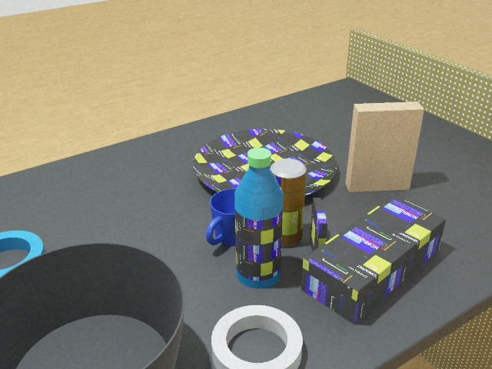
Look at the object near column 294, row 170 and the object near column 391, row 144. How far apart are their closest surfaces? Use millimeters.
154

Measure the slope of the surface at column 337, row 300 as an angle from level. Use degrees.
90

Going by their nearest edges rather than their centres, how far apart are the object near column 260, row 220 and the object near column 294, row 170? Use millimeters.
36

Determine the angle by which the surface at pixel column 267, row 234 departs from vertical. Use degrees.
0

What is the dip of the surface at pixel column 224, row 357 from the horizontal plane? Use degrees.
1

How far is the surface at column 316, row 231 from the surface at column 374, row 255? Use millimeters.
95

